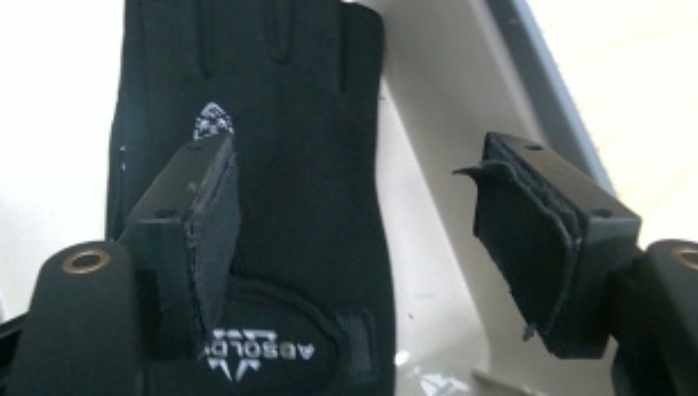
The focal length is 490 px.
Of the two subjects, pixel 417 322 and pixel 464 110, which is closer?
pixel 464 110

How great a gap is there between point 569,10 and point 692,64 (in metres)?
0.08

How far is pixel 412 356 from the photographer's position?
0.20 meters

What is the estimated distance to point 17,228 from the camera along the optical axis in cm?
17.5

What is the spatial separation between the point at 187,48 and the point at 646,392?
0.17 m

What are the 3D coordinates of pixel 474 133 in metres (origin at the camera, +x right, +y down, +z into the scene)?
(0.043, -0.022, 0.171)

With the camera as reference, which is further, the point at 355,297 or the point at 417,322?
the point at 417,322

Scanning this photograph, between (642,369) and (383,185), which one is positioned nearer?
(642,369)

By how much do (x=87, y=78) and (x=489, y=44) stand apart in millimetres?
153

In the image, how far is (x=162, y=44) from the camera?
0.18 meters

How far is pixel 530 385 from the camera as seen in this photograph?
0.608 feet

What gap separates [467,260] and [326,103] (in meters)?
0.09

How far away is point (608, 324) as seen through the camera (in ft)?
0.26

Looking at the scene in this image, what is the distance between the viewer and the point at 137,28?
179mm

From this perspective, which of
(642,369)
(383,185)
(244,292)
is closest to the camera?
(642,369)

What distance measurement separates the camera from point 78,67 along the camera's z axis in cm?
19.0

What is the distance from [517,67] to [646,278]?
0.09 meters

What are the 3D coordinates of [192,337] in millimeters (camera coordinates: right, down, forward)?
(-25, 22, 77)

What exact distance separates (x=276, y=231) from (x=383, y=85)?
8.7cm

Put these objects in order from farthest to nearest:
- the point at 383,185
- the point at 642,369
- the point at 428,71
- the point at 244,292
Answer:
1. the point at 383,185
2. the point at 428,71
3. the point at 244,292
4. the point at 642,369

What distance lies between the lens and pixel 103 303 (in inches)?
2.41

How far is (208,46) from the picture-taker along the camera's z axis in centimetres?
17.8

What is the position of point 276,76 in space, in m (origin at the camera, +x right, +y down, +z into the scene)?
(-0.027, -0.045, 0.179)
